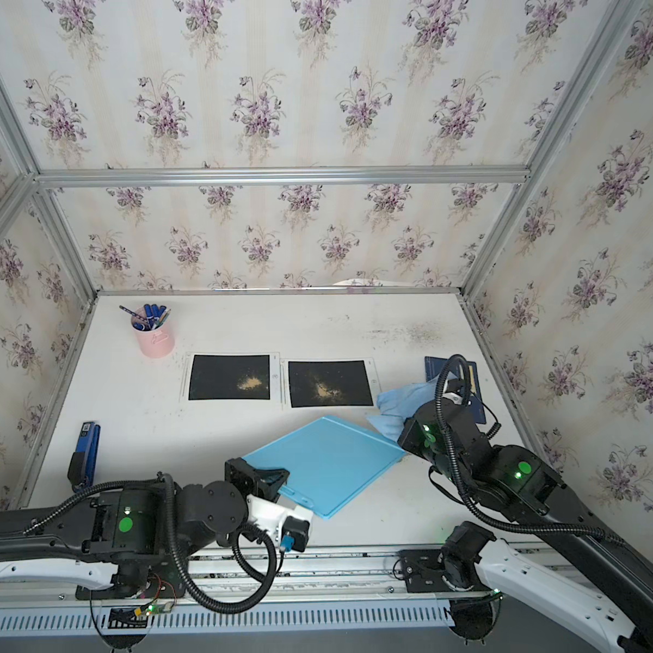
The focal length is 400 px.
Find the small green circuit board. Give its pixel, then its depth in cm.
(152, 609), 71.1 cm
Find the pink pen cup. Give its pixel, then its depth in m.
(157, 342), 1.019 m
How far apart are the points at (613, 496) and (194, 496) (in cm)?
84.2
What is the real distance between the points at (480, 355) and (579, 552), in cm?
70.2
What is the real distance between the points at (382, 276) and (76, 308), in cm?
95.7
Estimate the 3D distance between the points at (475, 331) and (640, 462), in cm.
50.9
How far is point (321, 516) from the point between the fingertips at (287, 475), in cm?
10.7
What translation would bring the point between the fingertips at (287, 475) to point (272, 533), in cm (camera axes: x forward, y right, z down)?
-12.8, -2.4, 2.7
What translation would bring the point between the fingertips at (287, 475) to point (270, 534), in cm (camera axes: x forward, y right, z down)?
-12.7, -2.7, 2.8
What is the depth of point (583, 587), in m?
0.538
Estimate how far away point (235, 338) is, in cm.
111.7
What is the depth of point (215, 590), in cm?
74.0
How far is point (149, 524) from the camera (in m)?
0.470
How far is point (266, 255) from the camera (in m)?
1.188
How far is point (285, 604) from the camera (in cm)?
72.9
